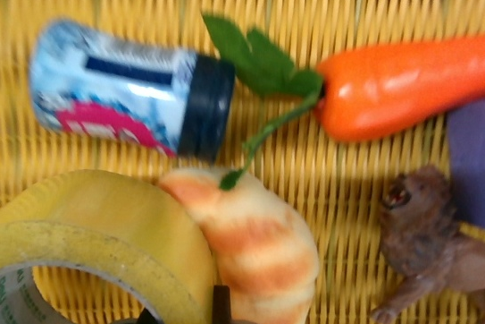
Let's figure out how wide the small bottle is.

About 4 centimeters across.

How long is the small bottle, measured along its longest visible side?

8 centimeters.

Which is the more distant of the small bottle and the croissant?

The more distant is the croissant.

